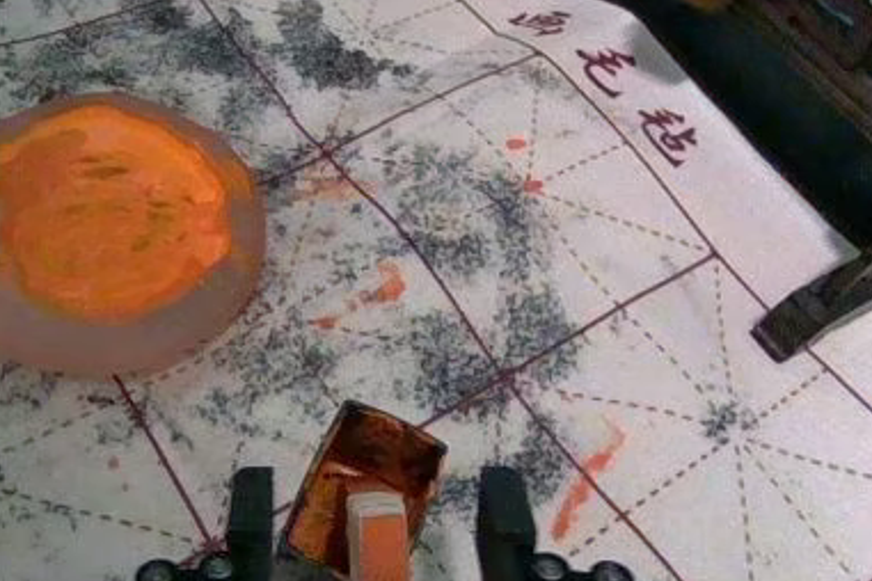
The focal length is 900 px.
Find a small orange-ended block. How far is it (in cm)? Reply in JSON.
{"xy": [378, 559], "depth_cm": 16.5}
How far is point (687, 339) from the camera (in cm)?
28.3
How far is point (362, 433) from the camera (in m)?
0.21
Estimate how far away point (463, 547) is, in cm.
23.6
